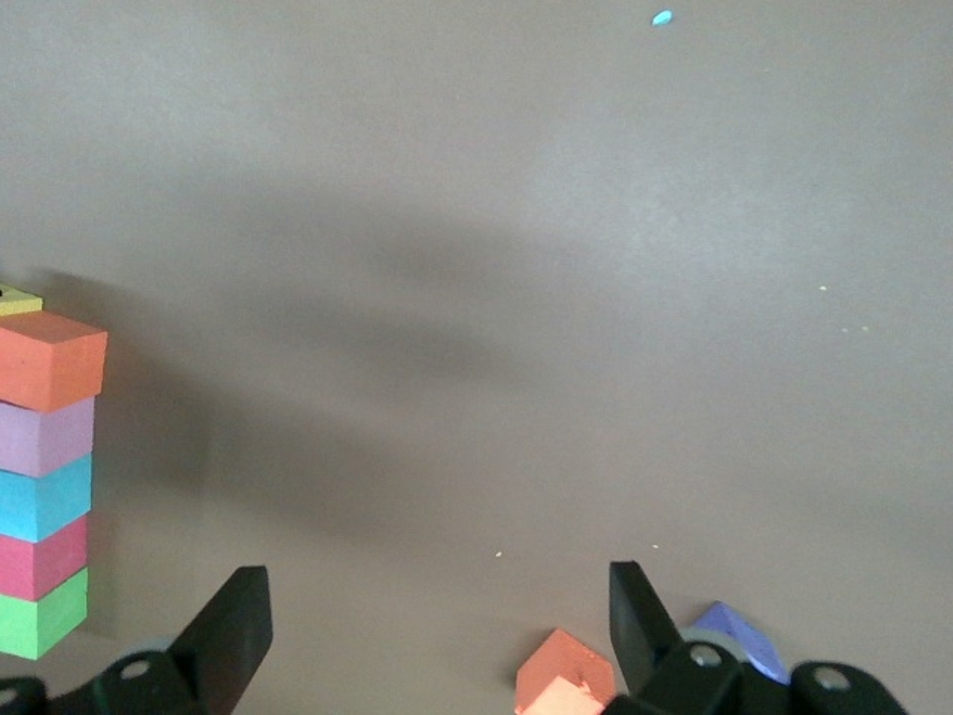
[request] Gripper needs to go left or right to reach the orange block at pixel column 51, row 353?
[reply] Left, that's it.
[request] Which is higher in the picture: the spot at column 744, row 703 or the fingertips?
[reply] In the picture, the fingertips appear higher than the spot at column 744, row 703.
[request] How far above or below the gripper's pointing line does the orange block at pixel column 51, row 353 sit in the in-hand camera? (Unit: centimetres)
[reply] Nudge it 3.2 cm up.
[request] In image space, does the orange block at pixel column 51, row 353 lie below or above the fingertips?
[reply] In the photo, the orange block at pixel column 51, row 353 is above the fingertips.
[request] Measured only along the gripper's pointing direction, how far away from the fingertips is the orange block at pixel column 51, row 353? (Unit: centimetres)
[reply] 28.2 cm in the pointing direction.
